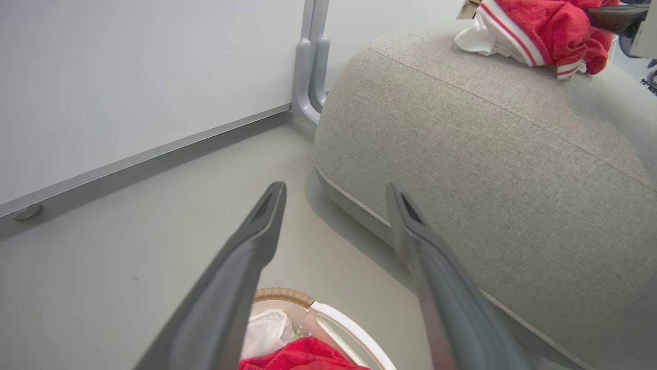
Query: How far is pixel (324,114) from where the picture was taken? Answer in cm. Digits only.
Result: 40
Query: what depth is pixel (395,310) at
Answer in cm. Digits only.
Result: 41
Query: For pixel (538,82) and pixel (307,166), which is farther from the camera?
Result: pixel (307,166)
